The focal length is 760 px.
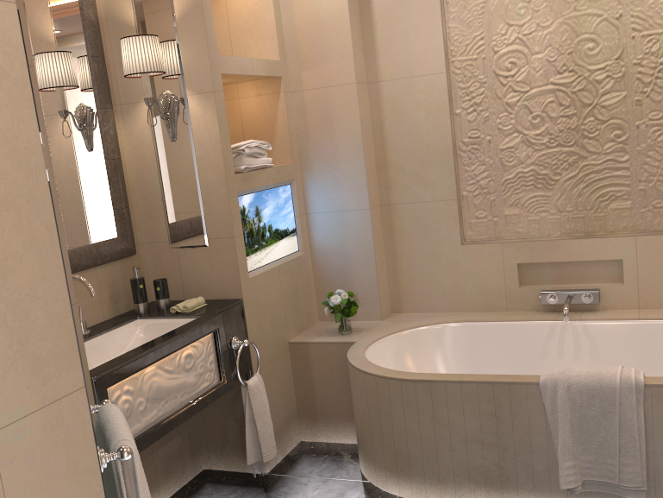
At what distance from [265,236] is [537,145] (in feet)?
4.62

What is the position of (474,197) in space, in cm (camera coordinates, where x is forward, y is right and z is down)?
(393, 74, -27)

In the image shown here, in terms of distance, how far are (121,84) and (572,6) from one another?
2.12 meters

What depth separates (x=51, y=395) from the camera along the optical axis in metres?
1.25

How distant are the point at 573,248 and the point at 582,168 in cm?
39

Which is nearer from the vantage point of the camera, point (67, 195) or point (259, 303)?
point (67, 195)

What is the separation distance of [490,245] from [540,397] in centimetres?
120

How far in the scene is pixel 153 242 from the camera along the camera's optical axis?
3609 millimetres

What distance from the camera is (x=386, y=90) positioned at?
3976 mm

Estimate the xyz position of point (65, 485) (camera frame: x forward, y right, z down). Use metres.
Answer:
(1.26, -0.44, 0.39)

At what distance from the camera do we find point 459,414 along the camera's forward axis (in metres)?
3.01

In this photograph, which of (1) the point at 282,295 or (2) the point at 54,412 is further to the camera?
(1) the point at 282,295

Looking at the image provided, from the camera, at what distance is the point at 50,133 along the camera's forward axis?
3093 mm

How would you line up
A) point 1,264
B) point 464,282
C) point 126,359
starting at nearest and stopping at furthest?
point 1,264
point 126,359
point 464,282

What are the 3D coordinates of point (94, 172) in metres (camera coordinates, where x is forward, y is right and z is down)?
(3.32, -1.02, -0.33)

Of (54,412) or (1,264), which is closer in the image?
(1,264)

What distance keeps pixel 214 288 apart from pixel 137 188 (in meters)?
0.59

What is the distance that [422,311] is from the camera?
13.5 ft

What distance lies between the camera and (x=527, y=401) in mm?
2890

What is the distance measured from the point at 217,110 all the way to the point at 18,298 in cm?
226

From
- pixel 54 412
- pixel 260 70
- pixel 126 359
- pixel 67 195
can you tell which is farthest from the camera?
pixel 260 70

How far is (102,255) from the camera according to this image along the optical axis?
10.8ft

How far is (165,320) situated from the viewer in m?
3.30
